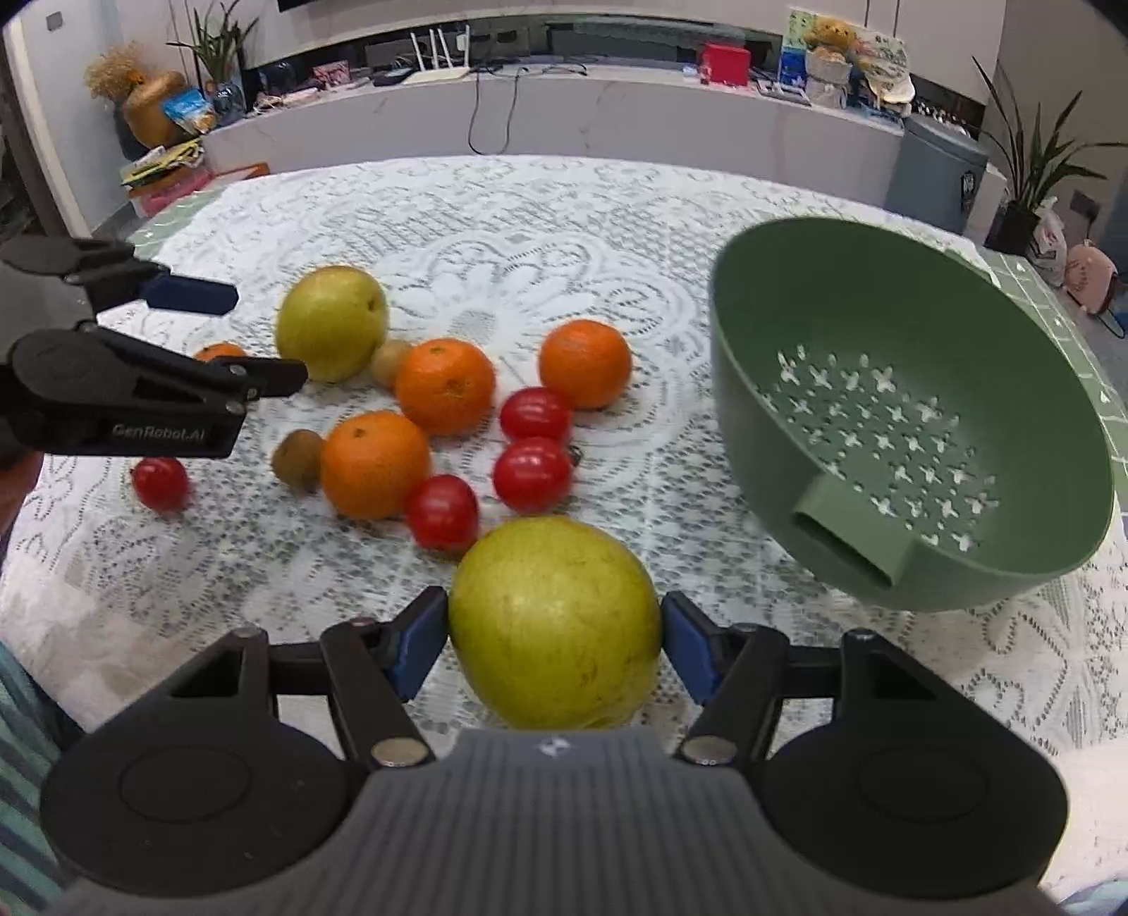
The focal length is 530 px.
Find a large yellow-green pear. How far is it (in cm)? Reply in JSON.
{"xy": [556, 622], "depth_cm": 12.0}
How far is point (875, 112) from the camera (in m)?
1.072
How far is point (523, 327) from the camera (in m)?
0.292
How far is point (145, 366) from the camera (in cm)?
13.7
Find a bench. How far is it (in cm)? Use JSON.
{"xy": [706, 211], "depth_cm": 38.5}
